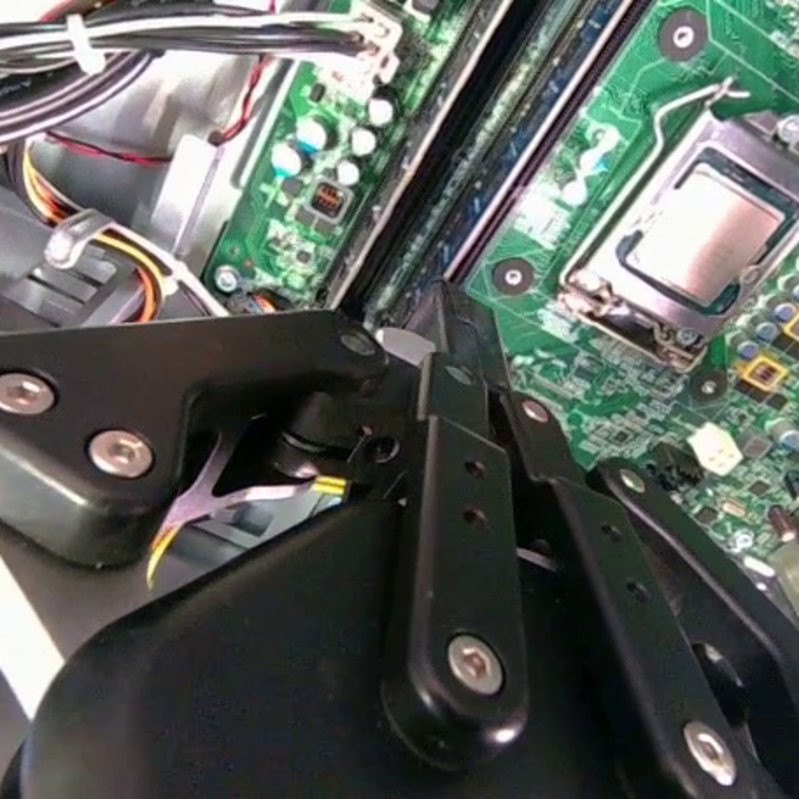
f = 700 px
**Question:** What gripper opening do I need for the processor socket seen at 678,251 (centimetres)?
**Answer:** 6.7 centimetres.

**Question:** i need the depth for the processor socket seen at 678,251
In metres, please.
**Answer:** 0.194 metres.

